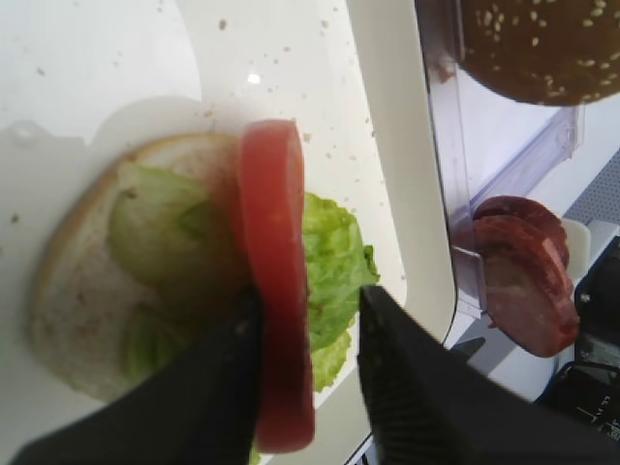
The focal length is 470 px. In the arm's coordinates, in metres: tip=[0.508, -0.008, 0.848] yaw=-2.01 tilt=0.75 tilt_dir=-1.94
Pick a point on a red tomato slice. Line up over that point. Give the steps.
Red tomato slice: pixel (272, 159)
Spot straight below the gripper: (251, 284)
Gap right in the picture ≈ -0.004 m
Gap up in the picture ≈ 0.041 m
Picture right, in the arm's axes = (cos(yaw), sin(yaw)) = (cos(-2.01), sin(-2.01)) = (-0.425, -0.905)
Picture up, in the arm's axes = (-sin(yaw), cos(yaw)) = (0.905, -0.425)
Move = gap right * picture right + gap up * picture up = -0.004 * (-0.425, -0.905) + 0.041 * (0.905, -0.425) = (0.039, -0.014) m
Target = tip + move = (0.508, -0.008) + (0.039, -0.014) = (0.547, -0.022) m
Distance to move = sqrt(0.039^2 + (-0.014)^2) = 0.041 m
Lined up before moving (within 0.02 m)? 0.041 >= 0.02, so no
